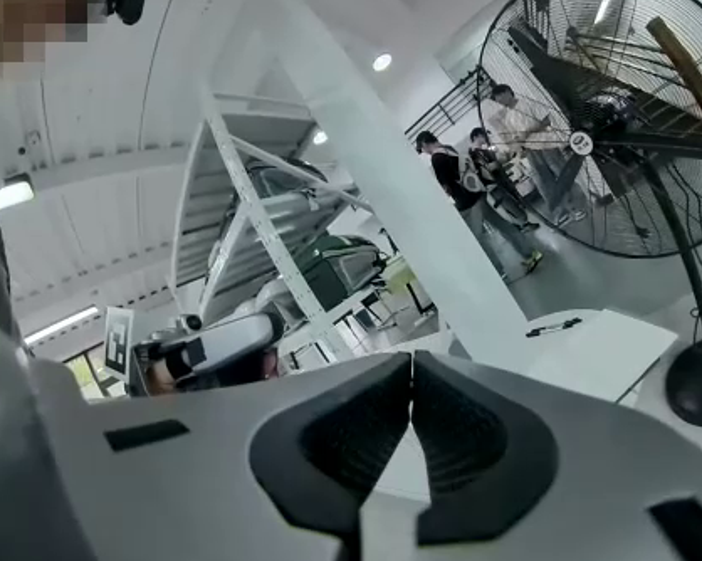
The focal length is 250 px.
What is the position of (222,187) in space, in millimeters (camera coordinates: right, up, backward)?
(-680, 445, -1237)

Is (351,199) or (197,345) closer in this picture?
(197,345)

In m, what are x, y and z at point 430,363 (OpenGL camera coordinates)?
(0.030, -0.033, -0.096)

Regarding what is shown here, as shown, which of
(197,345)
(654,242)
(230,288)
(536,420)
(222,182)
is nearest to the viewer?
(536,420)

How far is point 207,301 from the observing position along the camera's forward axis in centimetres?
137.4

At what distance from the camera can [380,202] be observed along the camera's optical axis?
0.967 meters

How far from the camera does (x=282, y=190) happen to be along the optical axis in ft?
2.952

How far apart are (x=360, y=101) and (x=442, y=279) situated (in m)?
0.814

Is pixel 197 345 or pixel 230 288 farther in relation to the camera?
pixel 230 288

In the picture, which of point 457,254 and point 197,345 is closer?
point 197,345

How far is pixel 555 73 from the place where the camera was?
0.334 m

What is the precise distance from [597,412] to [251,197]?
815 mm

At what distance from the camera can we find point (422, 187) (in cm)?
92.8

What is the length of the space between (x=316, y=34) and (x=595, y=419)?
152.0cm

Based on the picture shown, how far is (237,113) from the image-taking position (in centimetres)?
82.3

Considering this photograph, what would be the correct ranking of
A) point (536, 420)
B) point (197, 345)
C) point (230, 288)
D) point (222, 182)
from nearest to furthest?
point (536, 420), point (197, 345), point (222, 182), point (230, 288)

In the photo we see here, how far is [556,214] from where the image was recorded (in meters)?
0.635

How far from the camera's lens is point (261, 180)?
2.876 feet

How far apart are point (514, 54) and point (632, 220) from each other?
59.7cm

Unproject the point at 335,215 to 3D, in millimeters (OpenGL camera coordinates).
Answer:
(-91, 334, -1315)

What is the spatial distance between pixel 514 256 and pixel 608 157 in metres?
1.818

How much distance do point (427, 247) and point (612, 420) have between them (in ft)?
3.015

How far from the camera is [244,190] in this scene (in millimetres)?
724
